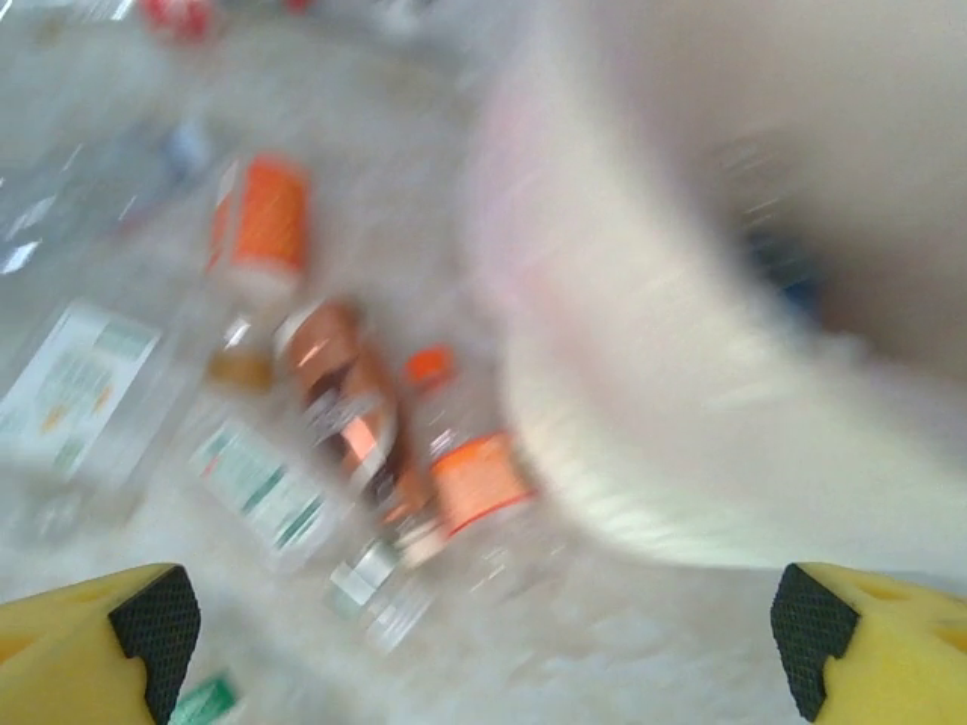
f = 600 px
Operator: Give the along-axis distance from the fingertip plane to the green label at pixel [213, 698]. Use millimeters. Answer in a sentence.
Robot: Along the gripper's pointing direction, the green label at pixel [213, 698] lies ahead of the fingertips by 131 mm.
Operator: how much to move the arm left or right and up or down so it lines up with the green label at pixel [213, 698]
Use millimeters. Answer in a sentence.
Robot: Depth aside, aligning with the green label at pixel [213, 698] needs a move of 139 mm to the left and 212 mm down.
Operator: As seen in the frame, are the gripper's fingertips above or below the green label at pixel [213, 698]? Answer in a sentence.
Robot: The gripper's fingertips appear above the green label at pixel [213, 698] in the frame.
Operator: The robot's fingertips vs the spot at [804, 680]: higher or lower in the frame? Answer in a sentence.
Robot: In the frame, the robot's fingertips appear higher than the spot at [804, 680].
